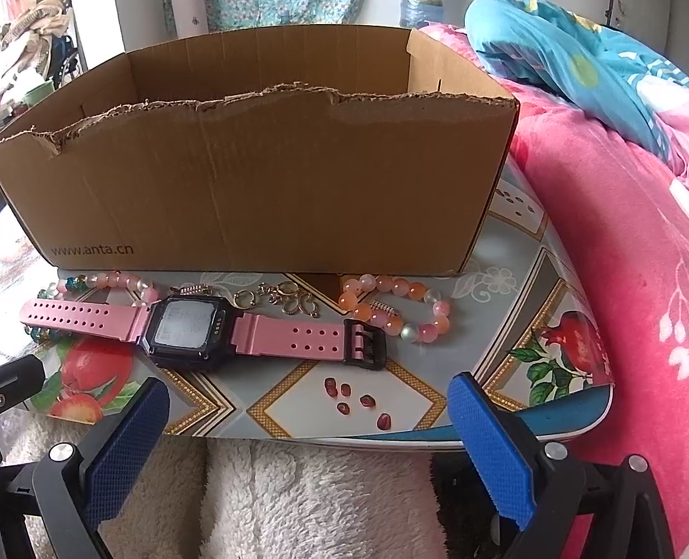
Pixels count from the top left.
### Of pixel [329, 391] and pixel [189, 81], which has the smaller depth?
pixel [329, 391]

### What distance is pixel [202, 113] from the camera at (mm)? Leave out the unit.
121

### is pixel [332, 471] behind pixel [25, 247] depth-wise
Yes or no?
no

